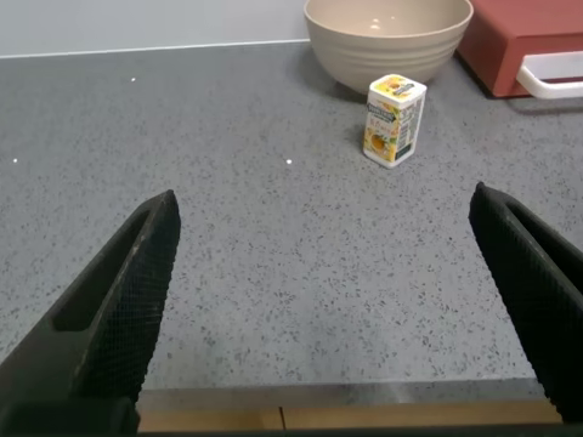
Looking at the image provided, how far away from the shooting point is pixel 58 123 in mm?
502

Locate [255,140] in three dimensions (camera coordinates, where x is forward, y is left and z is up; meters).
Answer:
(0.453, 0.041, 0.090)

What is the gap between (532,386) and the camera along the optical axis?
0.258 meters

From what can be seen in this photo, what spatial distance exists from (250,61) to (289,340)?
46.1 cm

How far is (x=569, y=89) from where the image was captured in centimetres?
42.2

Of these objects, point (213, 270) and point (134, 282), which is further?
point (213, 270)

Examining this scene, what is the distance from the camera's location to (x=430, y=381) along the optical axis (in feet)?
0.840

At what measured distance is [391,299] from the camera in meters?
0.300

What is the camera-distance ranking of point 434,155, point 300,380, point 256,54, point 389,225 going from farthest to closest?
point 256,54 → point 434,155 → point 389,225 → point 300,380

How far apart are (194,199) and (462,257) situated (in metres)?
0.251

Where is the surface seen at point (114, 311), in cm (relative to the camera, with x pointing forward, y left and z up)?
(7.6, 3.4, -1.8)

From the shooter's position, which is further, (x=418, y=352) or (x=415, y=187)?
(x=415, y=187)

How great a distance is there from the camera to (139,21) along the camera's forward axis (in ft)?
2.036

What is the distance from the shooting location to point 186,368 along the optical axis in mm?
270

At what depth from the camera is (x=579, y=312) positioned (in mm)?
74

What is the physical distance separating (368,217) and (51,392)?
319 millimetres

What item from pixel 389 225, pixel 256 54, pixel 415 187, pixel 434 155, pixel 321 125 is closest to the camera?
pixel 389 225

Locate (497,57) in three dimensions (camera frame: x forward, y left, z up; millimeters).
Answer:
(460, -245, 191)

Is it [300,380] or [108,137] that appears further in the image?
[108,137]

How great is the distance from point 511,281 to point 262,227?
272mm

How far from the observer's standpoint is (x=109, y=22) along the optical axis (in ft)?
2.037

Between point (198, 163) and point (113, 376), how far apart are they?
0.372 m

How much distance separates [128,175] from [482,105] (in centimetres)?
42.9
